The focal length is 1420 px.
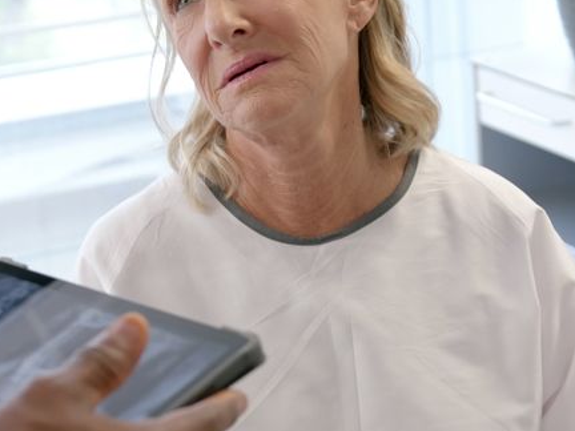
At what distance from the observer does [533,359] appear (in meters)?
1.28

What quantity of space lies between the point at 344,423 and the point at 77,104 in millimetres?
2251

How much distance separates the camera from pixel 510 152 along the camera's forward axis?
3368mm

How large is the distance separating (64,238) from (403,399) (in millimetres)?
2332

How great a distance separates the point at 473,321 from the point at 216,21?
35 cm

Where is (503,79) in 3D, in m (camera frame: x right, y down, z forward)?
(0.48, -0.30, 3.16)

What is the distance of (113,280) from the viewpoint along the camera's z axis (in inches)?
51.3

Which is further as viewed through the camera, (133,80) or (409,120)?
(133,80)

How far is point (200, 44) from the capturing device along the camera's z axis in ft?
4.23

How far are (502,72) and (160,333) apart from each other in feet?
8.09

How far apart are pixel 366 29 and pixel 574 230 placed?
1.88 metres

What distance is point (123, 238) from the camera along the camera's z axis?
132 cm

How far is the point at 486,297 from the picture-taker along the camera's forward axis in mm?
1283

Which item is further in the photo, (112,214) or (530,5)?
(530,5)

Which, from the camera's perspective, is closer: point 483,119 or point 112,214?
point 112,214

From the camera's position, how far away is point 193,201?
132 centimetres

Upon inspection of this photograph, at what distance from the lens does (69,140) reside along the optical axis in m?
3.42

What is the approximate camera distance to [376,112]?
1.39m

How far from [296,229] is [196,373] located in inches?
23.1

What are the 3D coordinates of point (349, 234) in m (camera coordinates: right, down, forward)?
(0.06, 0.02, 1.30)

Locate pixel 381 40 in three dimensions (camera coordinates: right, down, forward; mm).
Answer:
(93, -173, 1407)
